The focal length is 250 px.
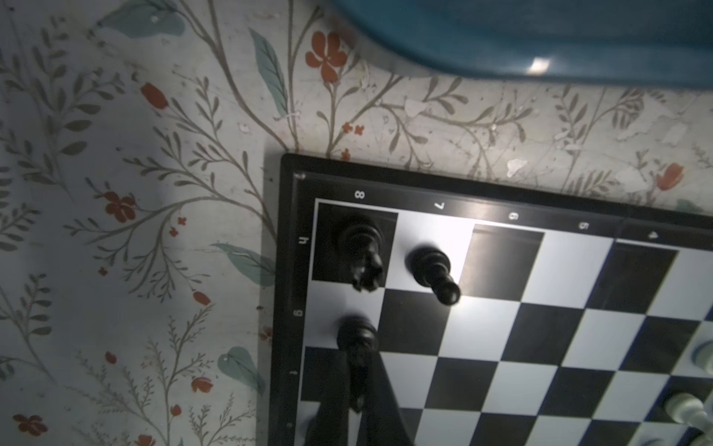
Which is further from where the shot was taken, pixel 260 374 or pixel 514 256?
pixel 260 374

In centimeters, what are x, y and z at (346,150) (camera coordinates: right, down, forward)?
(-0.4, -2.9, 10.7)

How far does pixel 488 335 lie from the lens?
0.387 ft

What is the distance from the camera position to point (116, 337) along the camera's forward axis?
127 mm

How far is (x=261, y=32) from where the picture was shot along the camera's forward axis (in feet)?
0.30

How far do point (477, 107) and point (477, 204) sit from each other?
39 millimetres

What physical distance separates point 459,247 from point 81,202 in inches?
6.39

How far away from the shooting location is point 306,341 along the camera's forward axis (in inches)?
4.48

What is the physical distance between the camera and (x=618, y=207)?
104 mm

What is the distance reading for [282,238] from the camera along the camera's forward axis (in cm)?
10.0

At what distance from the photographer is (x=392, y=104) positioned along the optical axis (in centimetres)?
10.2

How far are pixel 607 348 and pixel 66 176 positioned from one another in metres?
0.26

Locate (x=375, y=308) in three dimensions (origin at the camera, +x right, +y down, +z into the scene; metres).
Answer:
(0.008, 0.035, 0.111)

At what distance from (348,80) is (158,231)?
104 mm

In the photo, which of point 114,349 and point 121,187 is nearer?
point 121,187

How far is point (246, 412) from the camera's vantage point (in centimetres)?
14.6

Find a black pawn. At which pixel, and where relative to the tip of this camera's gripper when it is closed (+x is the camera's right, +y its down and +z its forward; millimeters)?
(433,272), offset (30, -33, 1)
